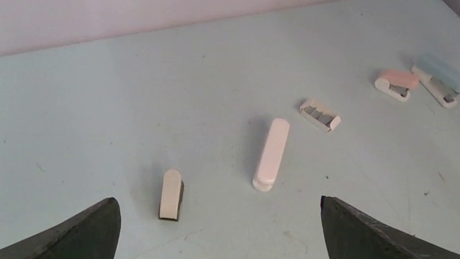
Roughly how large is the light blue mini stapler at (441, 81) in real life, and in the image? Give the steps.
Actual span ≈ 9.4 cm
Edges: (415, 62), (458, 94)
Span in the image = √((458 − 415)² + (94 − 62)²) = 54 px
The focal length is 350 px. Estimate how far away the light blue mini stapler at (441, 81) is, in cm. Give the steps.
Distance = focal length × actual span / span in the image = 350 × 9.4 / 54 = 60.9 cm
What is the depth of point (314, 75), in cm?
63.1
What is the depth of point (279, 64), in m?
0.63
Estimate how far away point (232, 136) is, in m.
0.55
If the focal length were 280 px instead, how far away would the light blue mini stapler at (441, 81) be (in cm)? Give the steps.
Distance = focal length × actual span / span in the image = 280 × 9.4 / 54 = 48.7 cm
